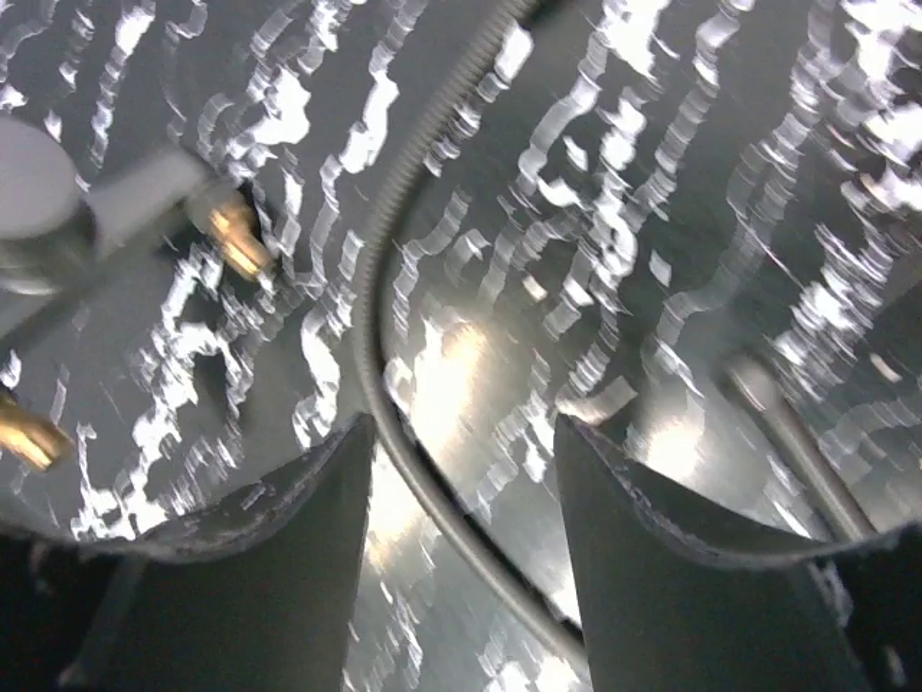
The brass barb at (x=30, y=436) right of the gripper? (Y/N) N
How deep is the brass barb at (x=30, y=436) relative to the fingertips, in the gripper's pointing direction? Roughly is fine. 5 cm
